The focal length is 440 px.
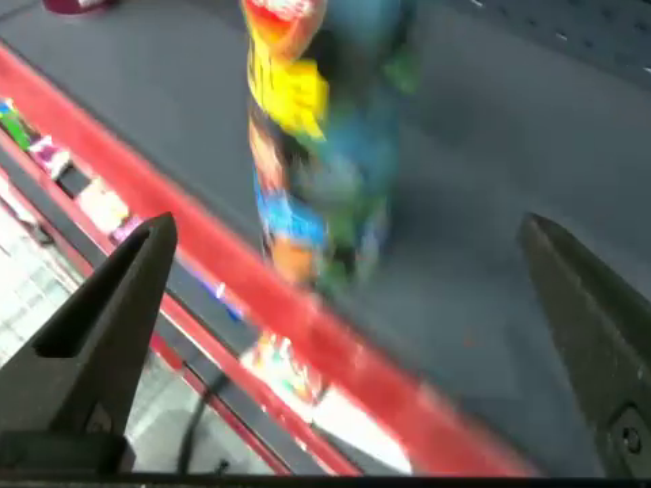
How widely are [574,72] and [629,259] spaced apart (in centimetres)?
17.2

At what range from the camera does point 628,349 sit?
80 millimetres

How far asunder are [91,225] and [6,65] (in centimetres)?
45.2

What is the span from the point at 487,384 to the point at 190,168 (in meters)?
0.210

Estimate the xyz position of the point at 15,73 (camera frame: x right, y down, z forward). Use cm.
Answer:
(-24.6, -13.5, 34.5)

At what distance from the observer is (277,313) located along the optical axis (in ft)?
0.805

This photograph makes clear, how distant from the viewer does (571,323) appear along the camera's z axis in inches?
3.91

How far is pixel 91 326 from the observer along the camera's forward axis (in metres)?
0.085

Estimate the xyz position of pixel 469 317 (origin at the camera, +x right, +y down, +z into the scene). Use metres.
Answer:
(0.074, 0.038, 0.230)

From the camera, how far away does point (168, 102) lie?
12.53 inches

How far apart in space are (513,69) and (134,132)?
0.288 metres

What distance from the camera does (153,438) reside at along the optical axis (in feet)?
3.397

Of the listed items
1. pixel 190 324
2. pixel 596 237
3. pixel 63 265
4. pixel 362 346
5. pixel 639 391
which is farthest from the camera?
pixel 63 265

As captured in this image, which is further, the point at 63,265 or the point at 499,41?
the point at 63,265

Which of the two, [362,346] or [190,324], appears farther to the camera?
[190,324]

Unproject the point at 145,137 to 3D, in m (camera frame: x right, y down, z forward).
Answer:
(-0.121, -0.072, 0.296)

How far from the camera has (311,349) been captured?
0.779 ft

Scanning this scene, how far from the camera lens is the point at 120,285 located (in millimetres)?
91

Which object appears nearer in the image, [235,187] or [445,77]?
[235,187]

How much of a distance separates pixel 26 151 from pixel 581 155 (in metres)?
0.931

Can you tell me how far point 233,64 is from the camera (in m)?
0.347

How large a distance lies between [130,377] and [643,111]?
37.8 cm

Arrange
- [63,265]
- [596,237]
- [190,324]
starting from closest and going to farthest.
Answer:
1. [596,237]
2. [190,324]
3. [63,265]
